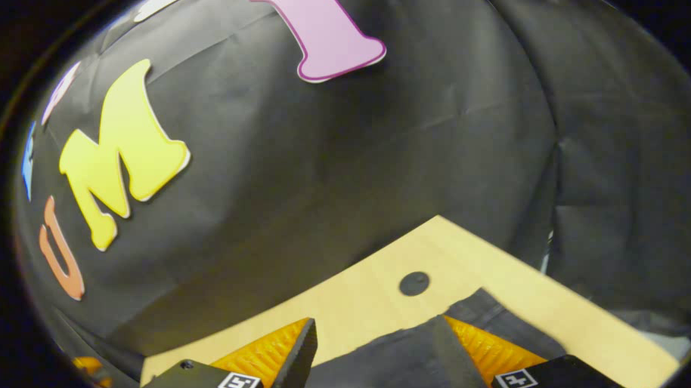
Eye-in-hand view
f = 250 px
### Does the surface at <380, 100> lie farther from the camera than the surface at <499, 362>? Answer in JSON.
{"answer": true}

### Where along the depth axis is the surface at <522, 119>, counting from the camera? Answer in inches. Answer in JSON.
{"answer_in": 17.0}

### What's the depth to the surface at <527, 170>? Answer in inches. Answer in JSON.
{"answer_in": 18.2}

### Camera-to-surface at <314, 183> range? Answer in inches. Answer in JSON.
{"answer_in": 15.7}

